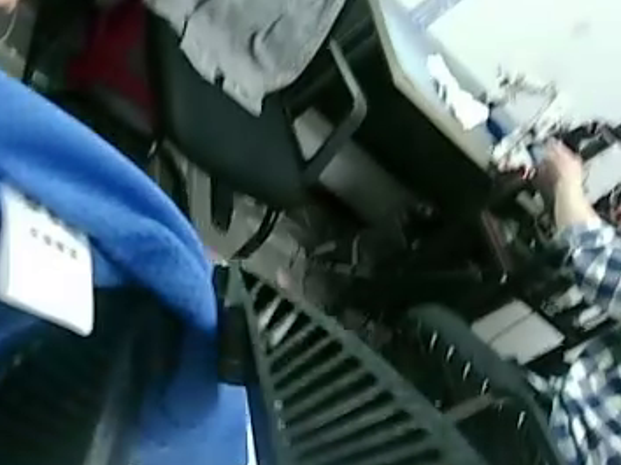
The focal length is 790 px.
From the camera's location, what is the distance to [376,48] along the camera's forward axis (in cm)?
200.9

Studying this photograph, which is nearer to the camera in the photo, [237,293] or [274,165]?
[237,293]

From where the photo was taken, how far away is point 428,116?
194.3cm

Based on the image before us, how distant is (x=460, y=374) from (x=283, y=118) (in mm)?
737

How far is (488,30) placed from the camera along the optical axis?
8.498ft

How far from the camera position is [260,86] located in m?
1.908

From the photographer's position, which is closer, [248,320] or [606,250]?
[248,320]

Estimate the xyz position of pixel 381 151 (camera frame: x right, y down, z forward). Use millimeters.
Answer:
(196, -223, 2185)

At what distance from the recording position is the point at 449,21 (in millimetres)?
2567

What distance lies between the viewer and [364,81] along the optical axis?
80.08 inches

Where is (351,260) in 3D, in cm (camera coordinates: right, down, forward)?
(12.3, 8.3, 240.2)

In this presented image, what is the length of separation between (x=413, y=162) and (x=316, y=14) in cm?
50.2

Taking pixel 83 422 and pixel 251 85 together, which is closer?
pixel 83 422

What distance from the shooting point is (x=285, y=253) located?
234.4 cm

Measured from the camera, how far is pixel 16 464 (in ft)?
0.284

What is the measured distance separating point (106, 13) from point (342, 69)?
661 millimetres

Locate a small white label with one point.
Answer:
(44, 262)
